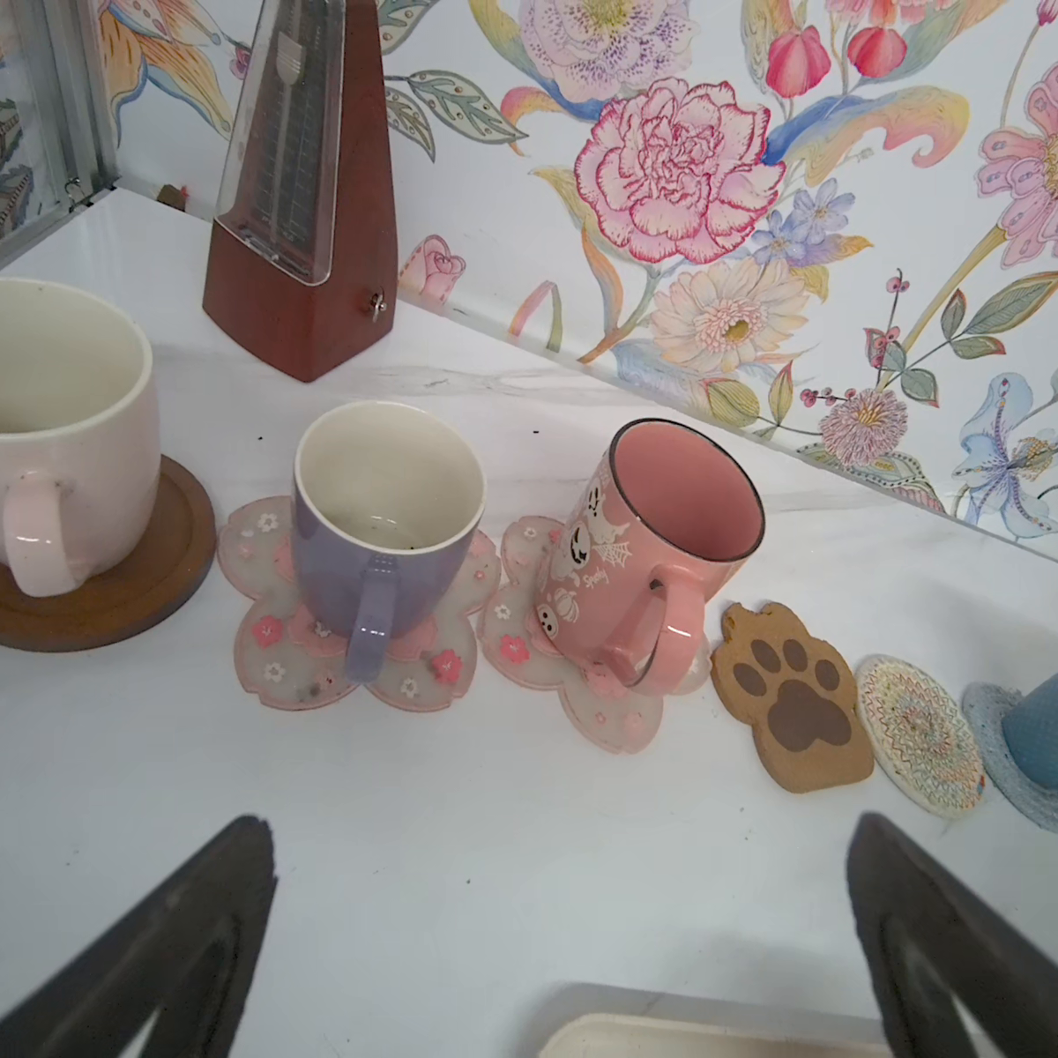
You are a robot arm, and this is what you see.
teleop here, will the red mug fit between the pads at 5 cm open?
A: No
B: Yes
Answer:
A: No
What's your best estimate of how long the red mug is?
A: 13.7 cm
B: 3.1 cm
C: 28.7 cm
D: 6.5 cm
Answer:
A: 13.7 cm
